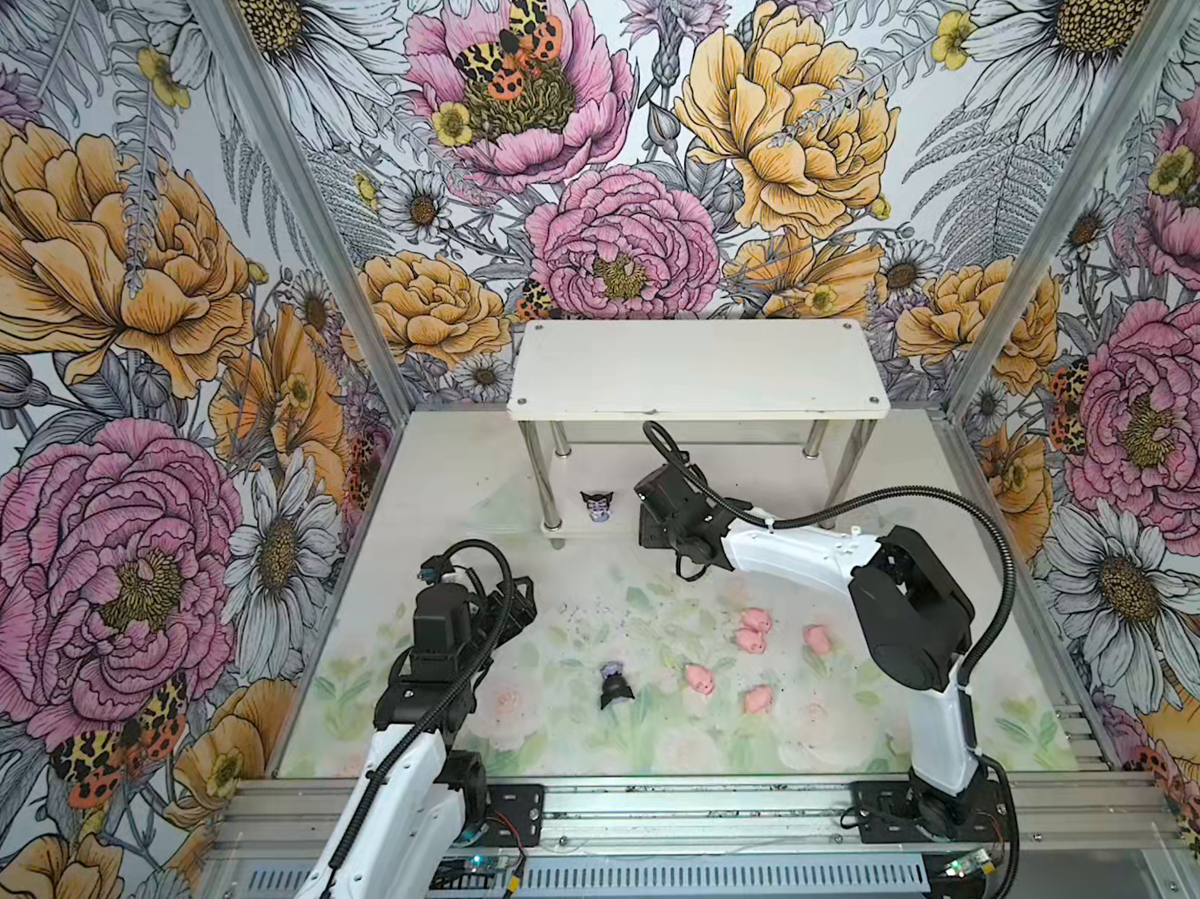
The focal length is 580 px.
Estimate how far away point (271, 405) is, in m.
0.839
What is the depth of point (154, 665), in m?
0.643
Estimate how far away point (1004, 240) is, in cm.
99.5
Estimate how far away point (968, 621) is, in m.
0.551
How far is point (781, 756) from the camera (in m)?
0.802
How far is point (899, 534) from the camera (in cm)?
55.5
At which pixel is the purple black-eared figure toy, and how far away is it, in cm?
(598, 507), 93.0 cm
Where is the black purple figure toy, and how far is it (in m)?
(614, 687), 0.838 m
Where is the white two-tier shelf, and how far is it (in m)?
(561, 374), 0.796 m
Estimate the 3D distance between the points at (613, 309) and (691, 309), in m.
0.146
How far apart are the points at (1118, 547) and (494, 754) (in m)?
0.947
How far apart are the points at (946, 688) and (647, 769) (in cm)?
43.4
